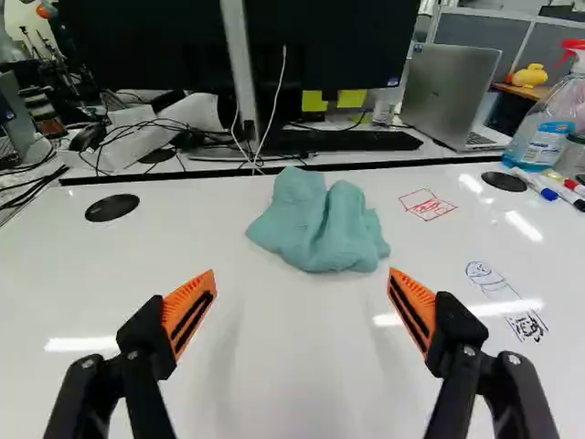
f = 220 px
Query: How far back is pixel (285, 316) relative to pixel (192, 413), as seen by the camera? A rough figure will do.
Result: 7 cm
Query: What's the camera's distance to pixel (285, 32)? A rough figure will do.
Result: 44 cm
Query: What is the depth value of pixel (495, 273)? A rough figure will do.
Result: 30 cm
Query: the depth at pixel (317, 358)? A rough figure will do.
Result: 22 cm
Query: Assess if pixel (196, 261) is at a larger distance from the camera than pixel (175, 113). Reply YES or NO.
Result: NO
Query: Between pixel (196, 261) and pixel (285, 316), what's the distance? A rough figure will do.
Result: 15 cm
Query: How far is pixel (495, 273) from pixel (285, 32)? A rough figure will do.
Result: 57 cm
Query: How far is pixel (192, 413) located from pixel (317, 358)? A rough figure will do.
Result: 12 cm
